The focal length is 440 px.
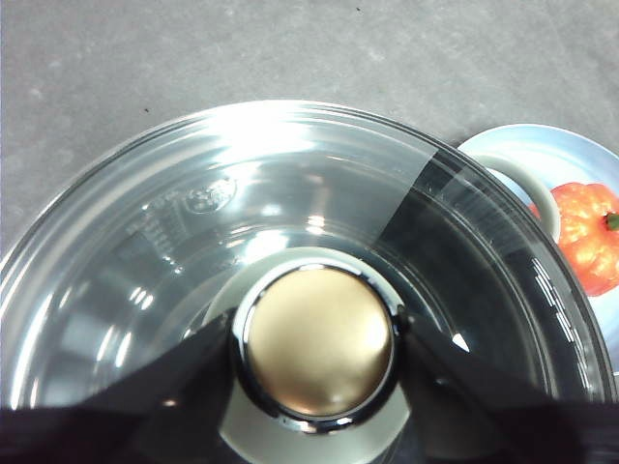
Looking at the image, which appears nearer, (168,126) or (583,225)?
(168,126)

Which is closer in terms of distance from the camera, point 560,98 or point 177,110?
point 177,110

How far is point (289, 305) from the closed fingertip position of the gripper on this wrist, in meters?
0.023

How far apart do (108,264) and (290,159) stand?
97mm

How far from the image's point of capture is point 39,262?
17.7 cm

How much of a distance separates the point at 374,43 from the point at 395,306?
35.9 centimetres

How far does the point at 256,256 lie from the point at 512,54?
34.7cm

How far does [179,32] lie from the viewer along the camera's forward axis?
396mm

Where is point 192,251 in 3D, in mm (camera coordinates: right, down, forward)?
(-62, 10, 222)

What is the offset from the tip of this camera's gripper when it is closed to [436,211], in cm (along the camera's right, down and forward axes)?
(5.8, -3.7, 7.8)

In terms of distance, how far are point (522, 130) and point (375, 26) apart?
169mm

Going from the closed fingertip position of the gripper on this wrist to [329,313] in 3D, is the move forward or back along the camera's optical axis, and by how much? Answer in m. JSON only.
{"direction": "back", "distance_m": 0.021}

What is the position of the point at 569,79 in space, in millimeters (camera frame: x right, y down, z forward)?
(240, -146, 420)

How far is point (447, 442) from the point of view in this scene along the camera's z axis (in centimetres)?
9.6

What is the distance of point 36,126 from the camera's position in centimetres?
34.6

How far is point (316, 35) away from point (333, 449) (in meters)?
0.380

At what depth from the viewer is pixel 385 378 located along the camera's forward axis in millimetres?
108

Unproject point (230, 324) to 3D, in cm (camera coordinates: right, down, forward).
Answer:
(-2.4, 2.5, 12.0)

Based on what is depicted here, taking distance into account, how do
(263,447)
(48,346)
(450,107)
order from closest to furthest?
(263,447), (48,346), (450,107)

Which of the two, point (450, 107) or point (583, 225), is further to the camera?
point (450, 107)

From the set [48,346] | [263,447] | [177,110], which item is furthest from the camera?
[177,110]

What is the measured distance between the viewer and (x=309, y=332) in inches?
4.33

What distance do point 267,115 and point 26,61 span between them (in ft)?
0.928

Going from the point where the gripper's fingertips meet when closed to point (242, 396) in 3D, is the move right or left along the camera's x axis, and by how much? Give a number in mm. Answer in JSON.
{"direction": "left", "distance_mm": 20}

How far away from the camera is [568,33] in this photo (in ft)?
1.457

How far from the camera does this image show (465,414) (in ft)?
0.283

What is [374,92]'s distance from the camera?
1.285 ft
